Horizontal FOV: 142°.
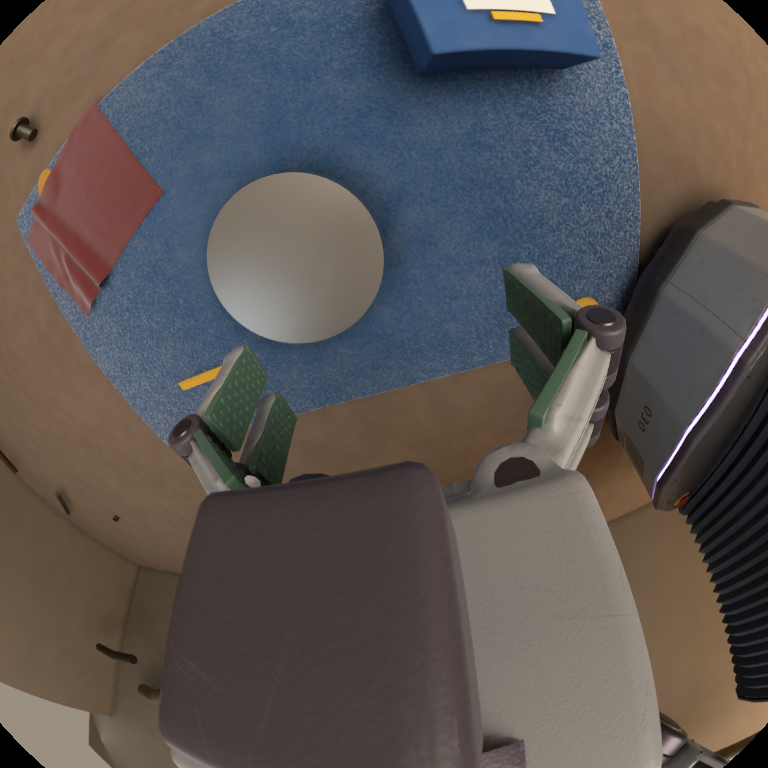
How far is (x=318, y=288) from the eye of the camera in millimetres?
322

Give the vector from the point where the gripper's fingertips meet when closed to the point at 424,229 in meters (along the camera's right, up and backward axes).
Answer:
(0.046, 0.164, -0.189)

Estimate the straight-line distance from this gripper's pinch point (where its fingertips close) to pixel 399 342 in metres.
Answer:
0.293

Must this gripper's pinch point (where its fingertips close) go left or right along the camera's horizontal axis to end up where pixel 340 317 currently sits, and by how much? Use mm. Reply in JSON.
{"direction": "left", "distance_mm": 50}

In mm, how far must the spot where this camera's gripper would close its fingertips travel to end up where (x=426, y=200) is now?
258

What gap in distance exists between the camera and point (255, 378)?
0.424 feet

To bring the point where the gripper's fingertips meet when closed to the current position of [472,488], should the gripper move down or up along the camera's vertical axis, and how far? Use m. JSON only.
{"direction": "down", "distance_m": 0.032}

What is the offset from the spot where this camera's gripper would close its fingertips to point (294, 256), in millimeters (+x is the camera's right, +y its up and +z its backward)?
(-94, 120, -161)

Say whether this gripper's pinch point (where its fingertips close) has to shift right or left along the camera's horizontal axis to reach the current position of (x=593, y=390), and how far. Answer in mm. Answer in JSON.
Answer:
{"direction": "right", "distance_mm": 49}

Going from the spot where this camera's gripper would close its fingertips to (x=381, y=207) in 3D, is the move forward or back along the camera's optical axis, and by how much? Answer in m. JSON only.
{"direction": "forward", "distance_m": 0.171}

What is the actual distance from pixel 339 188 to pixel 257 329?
0.190 metres

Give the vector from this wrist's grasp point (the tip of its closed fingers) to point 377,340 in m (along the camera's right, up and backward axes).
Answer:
(-0.009, 0.045, -0.285)

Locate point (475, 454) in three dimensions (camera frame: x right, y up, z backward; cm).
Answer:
(19.4, -14.9, -62.2)

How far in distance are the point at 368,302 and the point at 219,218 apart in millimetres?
191

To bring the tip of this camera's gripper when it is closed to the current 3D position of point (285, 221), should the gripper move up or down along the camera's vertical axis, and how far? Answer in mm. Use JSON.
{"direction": "up", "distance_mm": 150}

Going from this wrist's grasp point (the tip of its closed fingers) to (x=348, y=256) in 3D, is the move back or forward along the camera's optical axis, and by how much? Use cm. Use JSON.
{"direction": "forward", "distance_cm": 16.5}

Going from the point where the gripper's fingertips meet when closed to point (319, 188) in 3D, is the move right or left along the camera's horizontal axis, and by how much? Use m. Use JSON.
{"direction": "left", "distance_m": 0.063}

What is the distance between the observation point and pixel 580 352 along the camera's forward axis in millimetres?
65

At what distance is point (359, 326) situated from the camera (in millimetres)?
405
